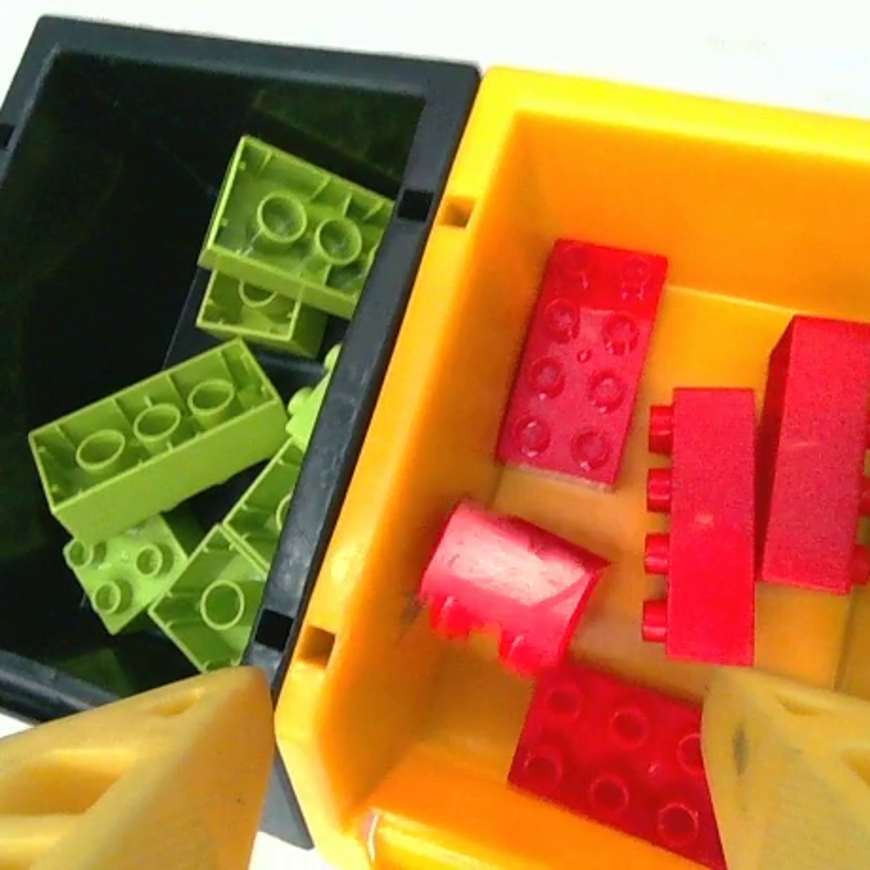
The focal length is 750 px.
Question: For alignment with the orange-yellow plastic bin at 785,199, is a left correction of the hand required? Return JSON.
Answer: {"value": false}

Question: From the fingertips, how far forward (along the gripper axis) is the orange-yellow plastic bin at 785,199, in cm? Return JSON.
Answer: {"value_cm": 9.0}

